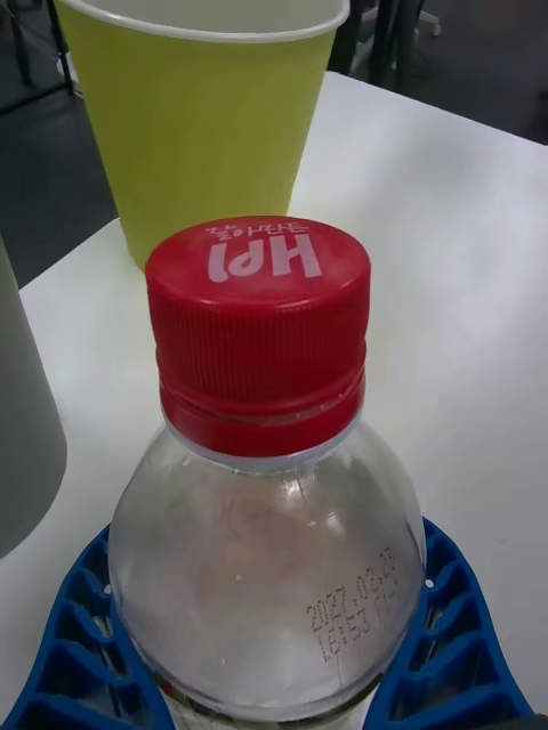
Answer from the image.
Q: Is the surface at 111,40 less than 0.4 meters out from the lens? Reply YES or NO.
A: YES.
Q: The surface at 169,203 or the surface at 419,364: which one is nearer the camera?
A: The surface at 169,203.
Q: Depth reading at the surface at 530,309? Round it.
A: ~0.49 meters.
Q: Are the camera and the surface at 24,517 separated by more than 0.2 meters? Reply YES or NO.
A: YES.
